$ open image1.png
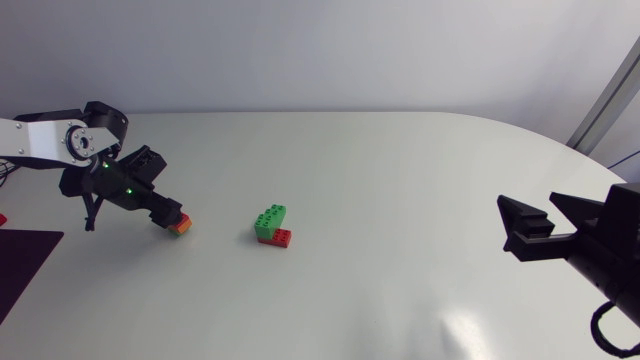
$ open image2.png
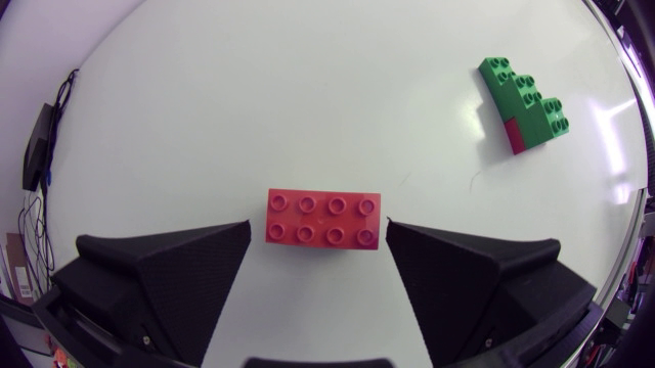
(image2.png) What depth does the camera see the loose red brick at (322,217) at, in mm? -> 125 millimeters.
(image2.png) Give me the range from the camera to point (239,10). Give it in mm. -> 229 millimeters.
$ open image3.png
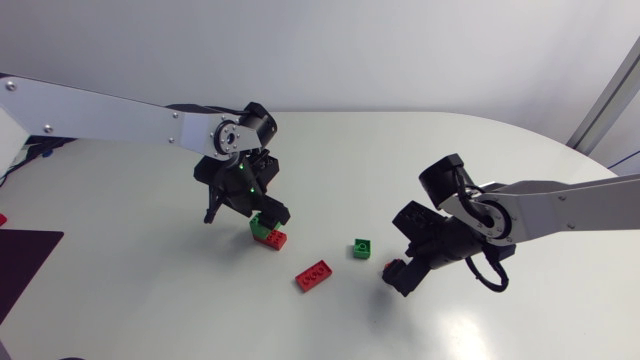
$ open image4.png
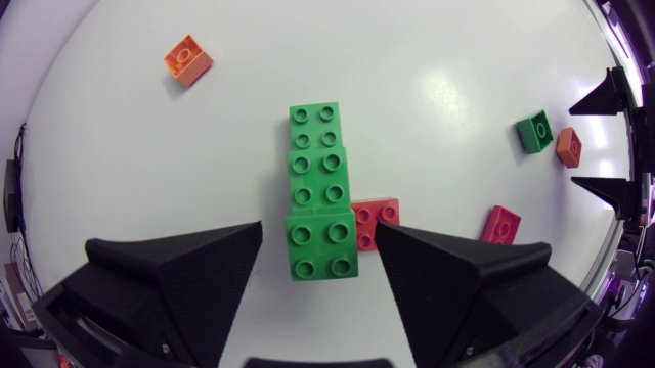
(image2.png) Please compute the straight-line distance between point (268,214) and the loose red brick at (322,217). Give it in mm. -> 31 millimeters.
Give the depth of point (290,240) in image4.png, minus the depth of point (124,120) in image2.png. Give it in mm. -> -117 millimeters.
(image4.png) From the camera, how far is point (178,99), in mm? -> 169 millimeters.
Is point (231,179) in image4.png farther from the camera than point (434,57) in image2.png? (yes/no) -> No.
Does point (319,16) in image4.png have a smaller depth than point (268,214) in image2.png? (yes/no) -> No.
